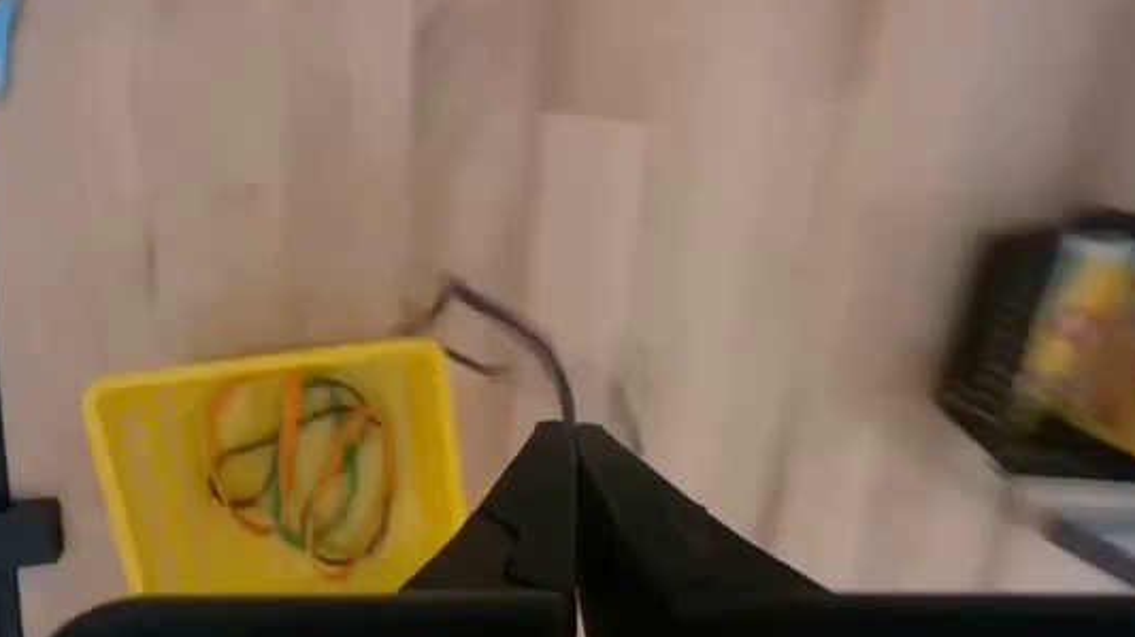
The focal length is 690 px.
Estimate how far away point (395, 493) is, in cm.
28.7
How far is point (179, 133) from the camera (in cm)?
24.4
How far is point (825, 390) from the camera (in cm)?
31.1
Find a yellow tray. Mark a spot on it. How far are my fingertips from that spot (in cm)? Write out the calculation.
Where the fingertips would meet: at (578, 450), depth ≈ 10.9 cm
Yellow tray: at (188, 552), depth ≈ 26.9 cm
Forward = object depth - fingertip depth = 26.9 - 10.9 = 16.0 cm
Right of the fingertips ≈ -13.7 cm
Down from the fingertips ≈ 6.8 cm
Distance = √(forward² + right² + down²) = √(16.0² + (-13.7)² + 6.8²) = 22.1 cm
